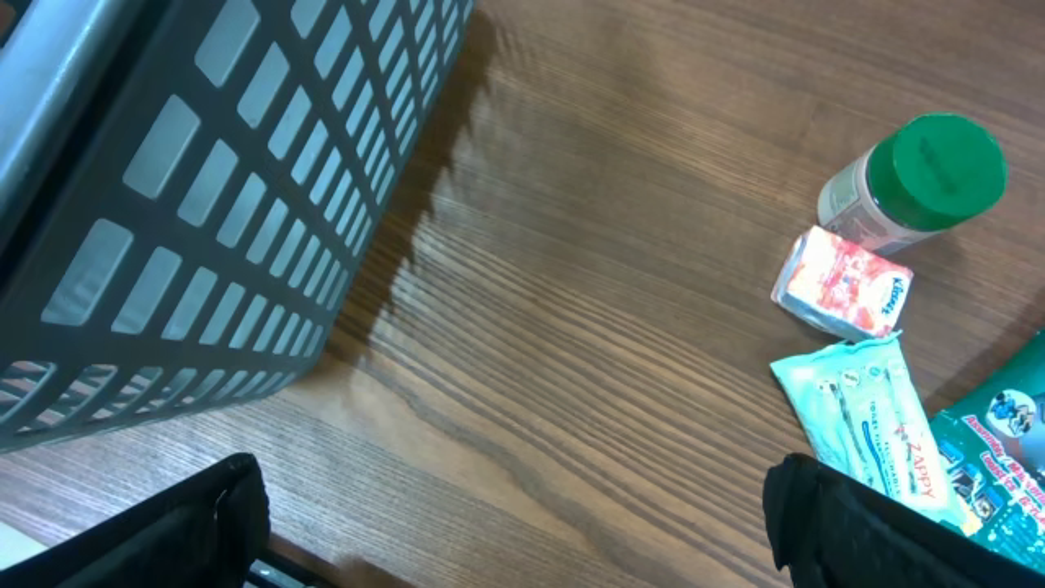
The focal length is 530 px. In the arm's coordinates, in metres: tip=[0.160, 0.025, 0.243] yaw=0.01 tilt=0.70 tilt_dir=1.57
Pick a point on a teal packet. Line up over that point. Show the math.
Teal packet: at (846, 384)
Spot straight below the gripper: (519, 443)
Gap right in the image ≈ 0.204 m
Gap up in the image ≈ 0.037 m
Image right, in the arm's axes = (cos(yaw), sin(yaw)) = (cos(0.01), sin(0.01)) = (1.000, 0.010)
Image up, in the arm's axes = (-sin(yaw), cos(yaw)) = (-0.010, 1.000)
Move = gap right × image right + gap up × image up = 0.204 × (1.000, 0.010) + 0.037 × (-0.010, 1.000) = (0.204, 0.039) m
Goal = tip + move = (0.160, 0.025) + (0.204, 0.039) = (0.364, 0.064) m
Distance to move = √(0.204² + 0.039²) = 0.208 m
Lined up to begin with (within 0.02 m)? 0.208 ≥ 0.02, so no
